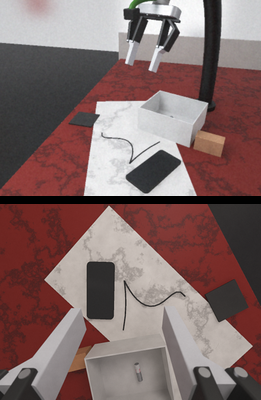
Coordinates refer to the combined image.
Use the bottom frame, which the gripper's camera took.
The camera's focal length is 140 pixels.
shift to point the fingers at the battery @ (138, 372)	1.1 inches to the right; 11.5 inches down
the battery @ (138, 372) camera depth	15.0 inches
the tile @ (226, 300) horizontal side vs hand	right
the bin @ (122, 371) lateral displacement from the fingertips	0.8 inches to the left
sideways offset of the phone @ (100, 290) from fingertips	3.1 inches to the left
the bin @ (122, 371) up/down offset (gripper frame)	12.0 inches down
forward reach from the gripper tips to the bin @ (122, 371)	5.8 inches
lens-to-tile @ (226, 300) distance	14.6 inches
